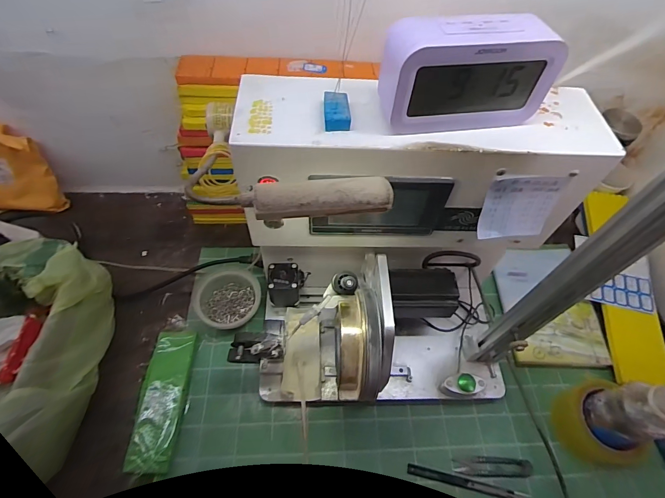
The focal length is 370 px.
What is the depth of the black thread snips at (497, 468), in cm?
48.8
